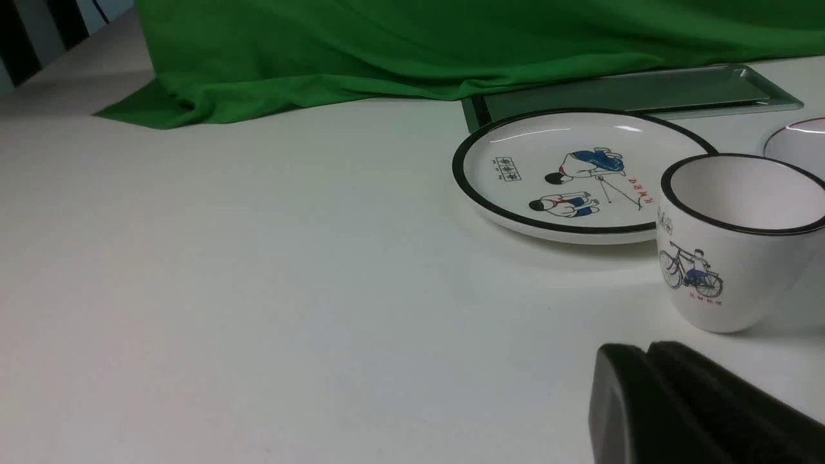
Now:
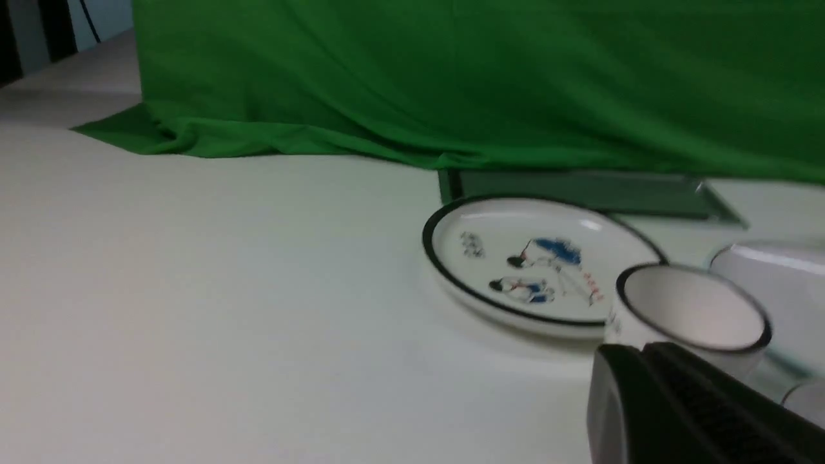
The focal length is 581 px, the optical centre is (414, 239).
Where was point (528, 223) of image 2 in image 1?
[563, 138]
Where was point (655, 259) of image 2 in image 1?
[703, 152]
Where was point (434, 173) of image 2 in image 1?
[458, 102]
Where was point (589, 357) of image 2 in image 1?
[645, 260]
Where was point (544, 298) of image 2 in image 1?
[588, 209]
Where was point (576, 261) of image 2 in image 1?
[619, 168]
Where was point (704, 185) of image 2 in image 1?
[748, 71]
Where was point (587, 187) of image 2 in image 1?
[621, 92]
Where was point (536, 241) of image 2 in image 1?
[573, 154]
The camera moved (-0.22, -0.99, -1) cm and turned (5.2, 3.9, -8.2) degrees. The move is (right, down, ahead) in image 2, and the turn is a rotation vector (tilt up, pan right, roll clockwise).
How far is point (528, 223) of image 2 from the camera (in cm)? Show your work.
Match in image 1: (563, 138)
Lens distortion: small
With the camera's turn undone = (563, 138) rotated by (-5.2, -3.9, 8.2) degrees = (529, 211)
Parallax in y = 211 - 223 = -12 px
Pixels from centre = 211 - 239 = -28 px
Depth = (focal length * move down - pixels from centre * move ahead) / parallax = (581 * (-0.99) - (-28) * (-1)) / (-12) = (-575.19 - 28) / (-12) = -603.19 / (-12) = 50.3 cm
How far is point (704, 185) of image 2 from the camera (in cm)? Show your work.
Match in image 1: (748, 71)
Lens distortion: small
With the camera's turn undone = (748, 71) rotated by (-5.2, -3.9, 8.2) degrees = (708, 175)
Parallax in y = 175 - 185 = -10 px
Pixels from centre = 175 - 239 = -64 px
Depth = (focal length * move down - pixels from centre * move ahead) / parallax = (581 * (-0.99) - (-64) * (-1)) / (-10) = (-575.19 - 64) / (-10) = -639.19 / (-10) = 63.9 cm
